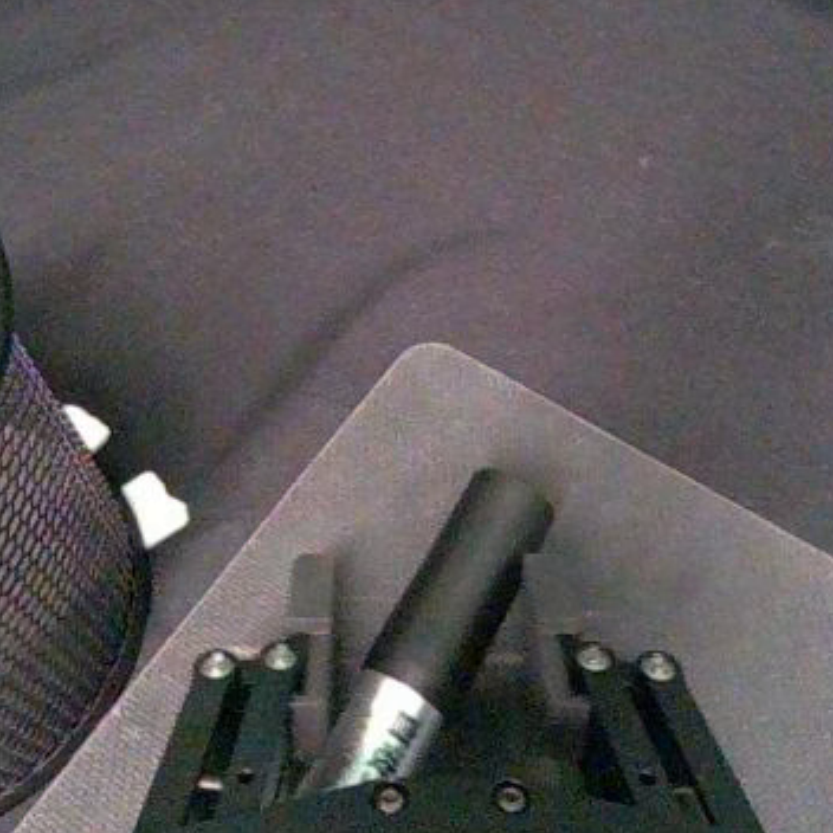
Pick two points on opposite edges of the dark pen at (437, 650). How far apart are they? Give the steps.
Actual size ≈ 1.8 cm
Edge pixels: (387, 623), (474, 671)
Size in pixels = √((474 − 387)² + (671 − 623)²) = 99 px
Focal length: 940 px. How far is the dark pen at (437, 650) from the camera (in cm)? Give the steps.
Distance from the camera = focal length × actual size / size in pixels = 940 × 1.8 / 99 = 17.1 cm
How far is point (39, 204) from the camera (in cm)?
25.6
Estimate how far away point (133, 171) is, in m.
0.264
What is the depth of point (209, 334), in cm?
23.0
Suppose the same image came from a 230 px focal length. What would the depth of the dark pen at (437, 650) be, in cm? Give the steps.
Distance from the camera = focal length × actual size / size in pixels = 230 × 1.8 / 99 = 4.2 cm
